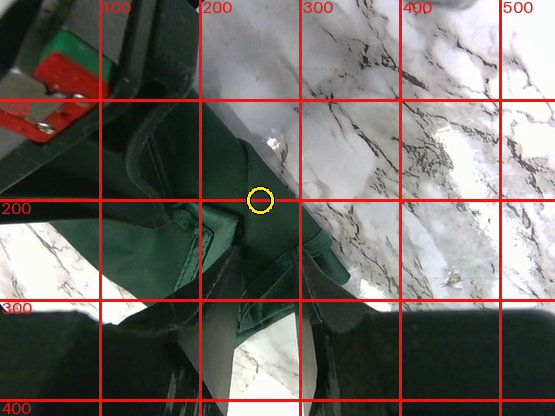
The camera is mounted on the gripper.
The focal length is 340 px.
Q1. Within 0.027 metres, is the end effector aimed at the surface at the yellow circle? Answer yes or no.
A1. Yes

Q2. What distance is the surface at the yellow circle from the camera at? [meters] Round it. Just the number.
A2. 0.15

